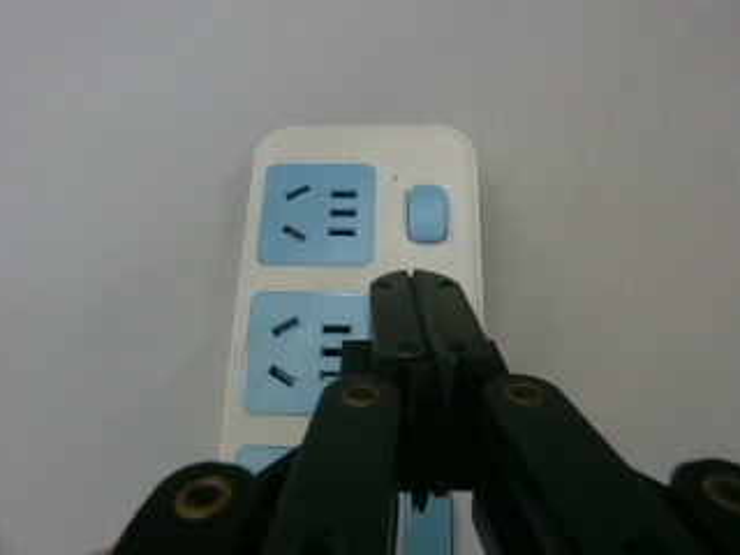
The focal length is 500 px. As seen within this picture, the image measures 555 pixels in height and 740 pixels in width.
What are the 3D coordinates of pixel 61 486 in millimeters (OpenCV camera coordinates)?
(-99, 67, 159)

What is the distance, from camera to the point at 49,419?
16.7cm

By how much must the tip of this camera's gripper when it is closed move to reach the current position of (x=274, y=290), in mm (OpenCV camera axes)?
(-38, -4, 34)

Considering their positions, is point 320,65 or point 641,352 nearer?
point 641,352

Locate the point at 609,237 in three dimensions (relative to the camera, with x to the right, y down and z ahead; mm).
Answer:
(86, -15, 179)

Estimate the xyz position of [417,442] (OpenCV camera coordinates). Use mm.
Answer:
(7, 25, 77)

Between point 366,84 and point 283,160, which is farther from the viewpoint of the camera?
point 366,84

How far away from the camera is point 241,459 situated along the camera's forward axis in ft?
0.438

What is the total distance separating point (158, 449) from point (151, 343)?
36 mm

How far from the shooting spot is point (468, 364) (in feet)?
0.252

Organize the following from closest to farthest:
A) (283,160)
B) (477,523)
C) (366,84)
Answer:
1. (477,523)
2. (283,160)
3. (366,84)

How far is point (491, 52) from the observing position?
209 mm

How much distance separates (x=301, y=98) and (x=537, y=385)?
0.168 metres

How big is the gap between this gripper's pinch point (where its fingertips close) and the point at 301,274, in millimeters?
47

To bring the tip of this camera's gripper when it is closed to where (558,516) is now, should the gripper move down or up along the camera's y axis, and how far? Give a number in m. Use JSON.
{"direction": "down", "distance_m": 0.017}

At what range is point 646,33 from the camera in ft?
0.686

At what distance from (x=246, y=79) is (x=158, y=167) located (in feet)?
0.171

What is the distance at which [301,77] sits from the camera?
209 millimetres

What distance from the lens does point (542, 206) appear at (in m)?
0.184

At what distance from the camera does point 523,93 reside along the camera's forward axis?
20.2 centimetres

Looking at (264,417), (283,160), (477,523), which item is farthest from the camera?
(283,160)

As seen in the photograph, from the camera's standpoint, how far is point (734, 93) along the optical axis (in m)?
0.197

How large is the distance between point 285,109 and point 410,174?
0.074 m

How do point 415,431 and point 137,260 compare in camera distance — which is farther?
point 137,260

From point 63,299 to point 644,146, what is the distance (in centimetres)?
22.4

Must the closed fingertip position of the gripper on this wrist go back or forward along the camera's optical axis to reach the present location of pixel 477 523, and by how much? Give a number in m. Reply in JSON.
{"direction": "back", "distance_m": 0.038}

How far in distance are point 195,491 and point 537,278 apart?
14.4 centimetres
